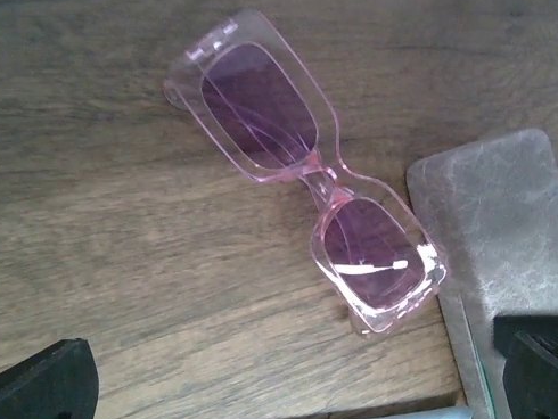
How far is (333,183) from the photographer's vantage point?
184mm

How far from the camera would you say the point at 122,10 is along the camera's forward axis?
181 mm

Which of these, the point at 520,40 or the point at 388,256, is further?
the point at 520,40

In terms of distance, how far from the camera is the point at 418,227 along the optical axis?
7.45 inches

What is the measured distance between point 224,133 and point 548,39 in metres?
0.215

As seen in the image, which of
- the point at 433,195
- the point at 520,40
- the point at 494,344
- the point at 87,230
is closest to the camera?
the point at 494,344

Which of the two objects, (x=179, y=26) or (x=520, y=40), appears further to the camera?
(x=520, y=40)

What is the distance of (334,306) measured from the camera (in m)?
0.205

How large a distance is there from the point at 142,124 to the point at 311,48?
0.280 feet

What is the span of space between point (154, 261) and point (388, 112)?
0.430 feet

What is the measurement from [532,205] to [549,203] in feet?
0.036

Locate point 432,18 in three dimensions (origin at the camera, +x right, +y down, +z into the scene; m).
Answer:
(0.081, -0.101, 0.230)

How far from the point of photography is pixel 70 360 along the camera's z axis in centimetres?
8.8

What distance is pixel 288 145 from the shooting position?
17.7 cm

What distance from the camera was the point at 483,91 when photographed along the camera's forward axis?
240 mm

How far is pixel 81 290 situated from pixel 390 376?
14.4 cm

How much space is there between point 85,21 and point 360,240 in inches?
5.56

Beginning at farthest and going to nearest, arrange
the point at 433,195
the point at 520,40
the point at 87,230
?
the point at 520,40, the point at 433,195, the point at 87,230

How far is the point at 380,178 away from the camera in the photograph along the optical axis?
21.6 cm

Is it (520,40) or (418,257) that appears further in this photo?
(520,40)

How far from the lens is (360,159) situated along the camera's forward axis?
0.213 meters

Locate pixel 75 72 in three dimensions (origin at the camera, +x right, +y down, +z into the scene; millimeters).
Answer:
(-79, -53, 174)

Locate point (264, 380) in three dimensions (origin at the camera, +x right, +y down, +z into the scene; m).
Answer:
(-0.006, 0.074, 0.194)
